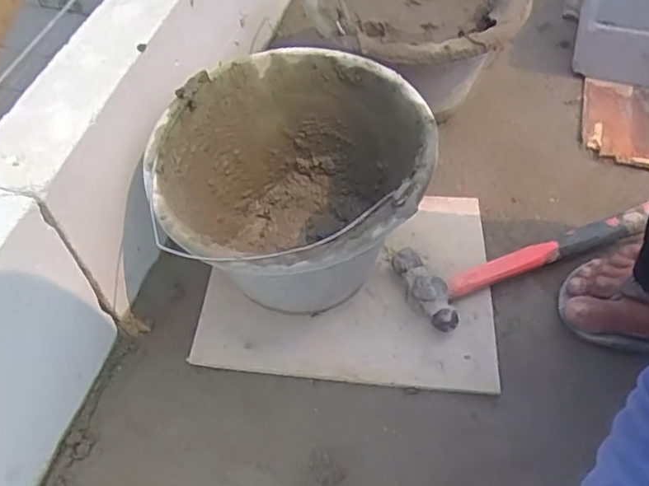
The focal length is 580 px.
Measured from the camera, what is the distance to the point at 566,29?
86.0 centimetres

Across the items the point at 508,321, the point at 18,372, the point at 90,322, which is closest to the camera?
the point at 18,372

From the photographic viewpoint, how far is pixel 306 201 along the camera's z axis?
2.142ft

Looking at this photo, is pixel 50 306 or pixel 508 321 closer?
pixel 50 306

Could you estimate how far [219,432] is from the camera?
534 millimetres

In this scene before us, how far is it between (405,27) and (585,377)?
42.5 cm

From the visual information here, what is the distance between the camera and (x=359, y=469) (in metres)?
0.509

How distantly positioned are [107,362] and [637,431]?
0.451 metres

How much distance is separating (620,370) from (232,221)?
0.406m

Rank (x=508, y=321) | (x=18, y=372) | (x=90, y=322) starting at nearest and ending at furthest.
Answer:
1. (x=18, y=372)
2. (x=90, y=322)
3. (x=508, y=321)

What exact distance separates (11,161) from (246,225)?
0.852 feet

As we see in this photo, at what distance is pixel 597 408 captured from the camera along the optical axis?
515mm

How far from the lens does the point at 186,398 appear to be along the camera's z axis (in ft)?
1.802

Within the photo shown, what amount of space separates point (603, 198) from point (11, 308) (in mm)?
617

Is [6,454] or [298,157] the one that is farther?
[298,157]

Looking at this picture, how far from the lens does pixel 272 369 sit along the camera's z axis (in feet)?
1.832

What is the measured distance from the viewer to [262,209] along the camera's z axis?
65.1 centimetres

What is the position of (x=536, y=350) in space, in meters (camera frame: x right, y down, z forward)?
(0.205, 0.104, 0.564)

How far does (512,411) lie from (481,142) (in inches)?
13.37

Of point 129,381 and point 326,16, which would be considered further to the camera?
point 326,16

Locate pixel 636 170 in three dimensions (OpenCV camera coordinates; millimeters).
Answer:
(371, -87, 695)

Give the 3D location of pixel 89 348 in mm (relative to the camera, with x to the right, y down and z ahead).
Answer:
(-209, 93, 514)

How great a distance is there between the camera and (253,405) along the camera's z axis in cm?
54.7
